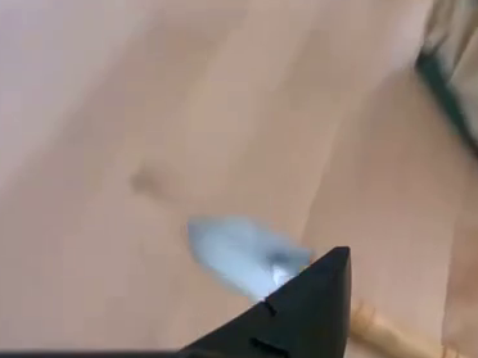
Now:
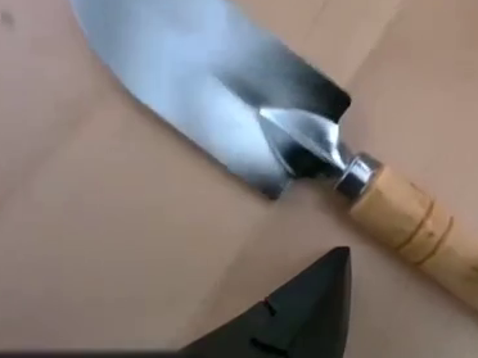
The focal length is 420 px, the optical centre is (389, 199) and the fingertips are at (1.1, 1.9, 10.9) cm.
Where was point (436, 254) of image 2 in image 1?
[369, 329]
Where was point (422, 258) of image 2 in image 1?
[362, 332]
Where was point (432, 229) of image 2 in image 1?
[364, 315]
